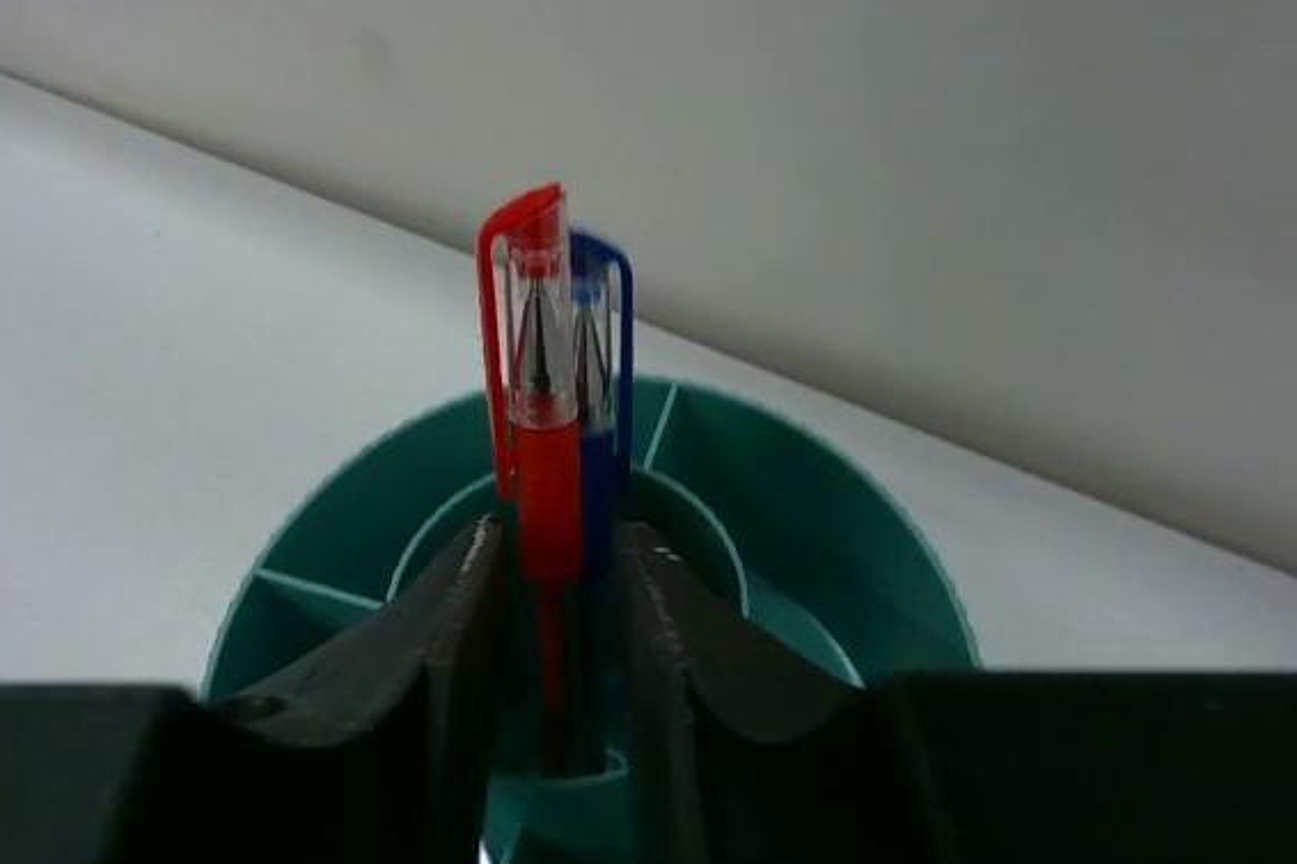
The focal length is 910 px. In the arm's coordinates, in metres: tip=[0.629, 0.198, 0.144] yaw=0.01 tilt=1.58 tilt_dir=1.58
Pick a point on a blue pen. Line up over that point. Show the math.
Blue pen: pixel (606, 397)
Spot straight below the gripper: (556, 542)
Offset right in the image: about 0.010 m
Offset up in the image: about 0.008 m
Image right, in the arm's axes = (cos(yaw), sin(yaw)) = (cos(0.01), sin(0.01)) = (1.000, 0.010)
Image up, in the arm's axes = (-sin(yaw), cos(yaw)) = (-0.010, 1.000)
Move = offset right * image right + offset up * image up = 0.010 * (1.000, 0.010) + 0.008 * (-0.010, 1.000) = (0.010, 0.008) m
New position = tip + move = (0.629, 0.198) + (0.010, 0.008) = (0.639, 0.206) m
Length of the move = sqrt(0.010^2 + 0.008^2) = 0.013 m
Lined up already (within 0.02 m)? 0.013 < 0.02, so yes
